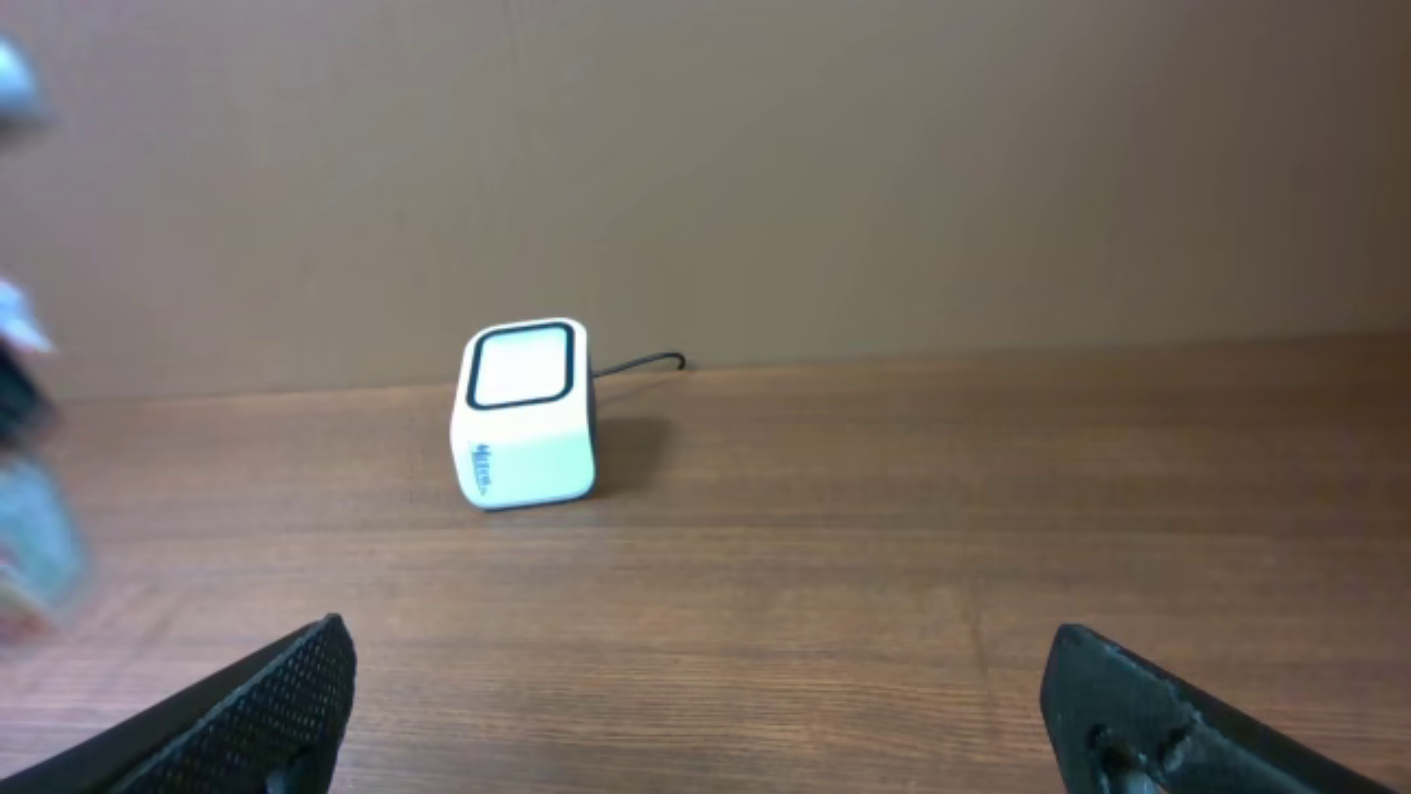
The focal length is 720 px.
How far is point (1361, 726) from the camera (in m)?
0.269
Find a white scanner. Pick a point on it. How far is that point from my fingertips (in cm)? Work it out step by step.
Where the fingertips would meet: at (697, 658), depth ≈ 9.5 cm
White scanner: at (521, 415), depth ≈ 45.4 cm
Forward = object depth - fingertip depth = 45.4 - 9.5 = 35.9 cm
Right of the fingertips ≈ -11.2 cm
Down from the fingertips ≈ -2.2 cm
Distance = √(forward² + right² + down²) = √(35.9² + (-11.2)² + (-2.2)²) = 37.7 cm
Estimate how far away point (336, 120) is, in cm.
58.0
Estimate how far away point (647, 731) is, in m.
0.304
